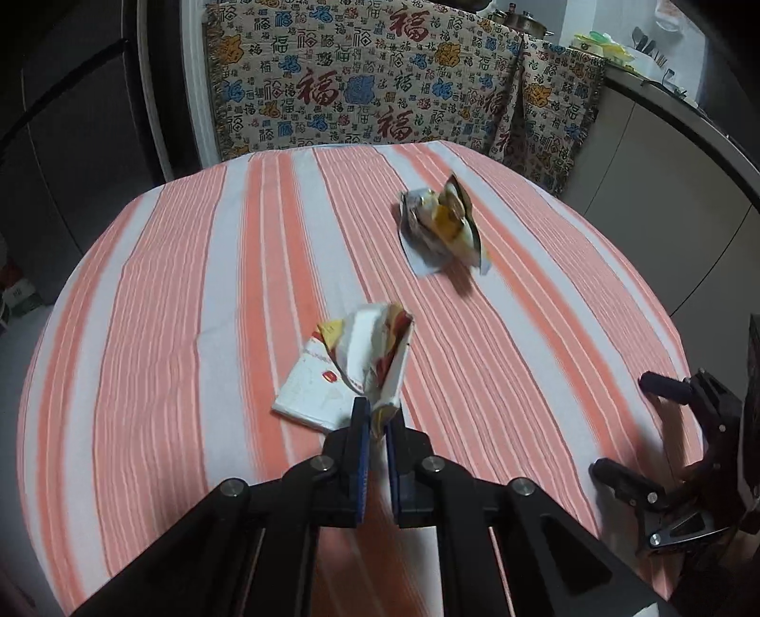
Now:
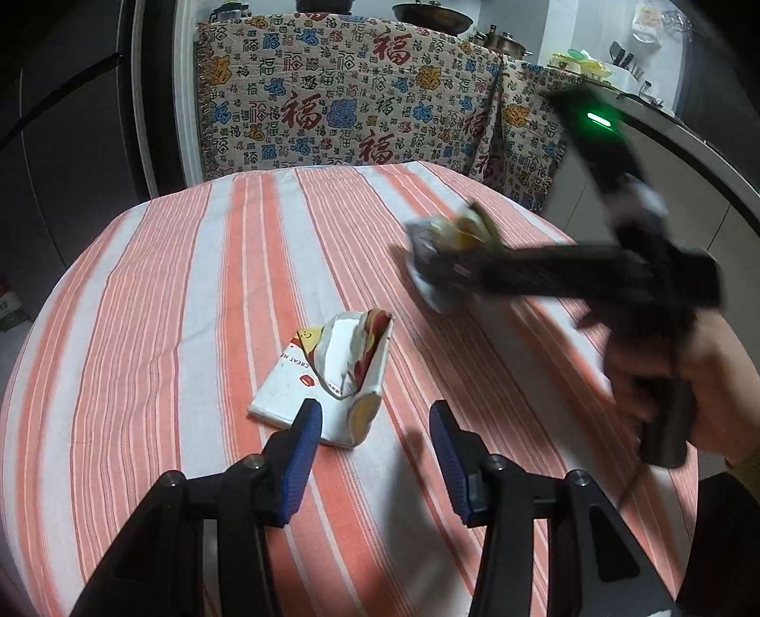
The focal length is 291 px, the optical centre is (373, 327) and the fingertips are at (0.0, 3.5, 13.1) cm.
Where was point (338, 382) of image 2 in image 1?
[360, 378]
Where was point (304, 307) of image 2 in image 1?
[325, 299]
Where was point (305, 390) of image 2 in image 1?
[328, 386]
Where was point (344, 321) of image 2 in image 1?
[365, 314]
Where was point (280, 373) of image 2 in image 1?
[303, 369]
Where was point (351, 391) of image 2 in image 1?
[373, 387]
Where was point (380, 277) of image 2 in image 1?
[402, 265]
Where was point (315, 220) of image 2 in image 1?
[335, 205]
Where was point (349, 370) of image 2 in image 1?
[371, 366]
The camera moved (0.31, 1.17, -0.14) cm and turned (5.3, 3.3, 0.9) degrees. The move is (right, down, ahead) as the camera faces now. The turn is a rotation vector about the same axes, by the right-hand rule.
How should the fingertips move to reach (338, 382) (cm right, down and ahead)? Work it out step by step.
Same point in image 1: (360, 378)
Lens distortion: small
Corrected for the turn = (360, 378) rotated by (-5.3, -3.3, -0.9) degrees = (344, 407)
Shift in y = 407 - 382 = 25 px
Pixels from centre = 407 - 327 = 80 px
Depth = (focal length * move down - pixels from centre * move ahead) / shift = (291 * 1.17 - 80 * (-0.14)) / 25 = (340.47 - (-11.2)) / 25 = 351.67 / 25 = 14.1 cm
Right of the camera = (x - centre x) * depth / focal length = (338 - 373) * 14.1 / 291 = -1.7 cm
Down from the camera = (y - centre y) * depth / focal length = (382 - 327) * 14.1 / 291 = 2.7 cm
Offset = (right, down, depth) - fingertips = (-1.7, 2.7, 14.1) - (0.0, 3.5, 13.1) = (-1.7, -0.8, 1.0) cm
Between the fingers? maybe
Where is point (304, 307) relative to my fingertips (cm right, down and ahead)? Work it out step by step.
Same point in image 1: (325, 299)
Lens distortion: small
Corrected for the turn = (325, 299) rotated by (-5.3, -3.3, -0.9) degrees = (308, 327)
Shift in y = 327 - 307 = 20 px
Pixels from centre = 327 - 327 = 0 px
Depth = (focal length * move down - pixels from centre * move ahead) / shift = (291 * 1.17 - 0 * (-0.14)) / 20 = (340.47 - 0) / 20 = 340.47 / 20 = 17.0 cm
Right of the camera = (x - centre x) * depth / focal length = (304 - 373) * 17.0 / 291 = -4.0 cm
Down from the camera = (y - centre y) * depth / focal length = (307 - 327) * 17.0 / 291 = -1.2 cm
Offset = (right, down, depth) - fingertips = (-4.0, -1.2, 17.0) - (0.0, 3.5, 13.1) = (-4.0, -4.7, 3.9) cm
Between the fingers? no
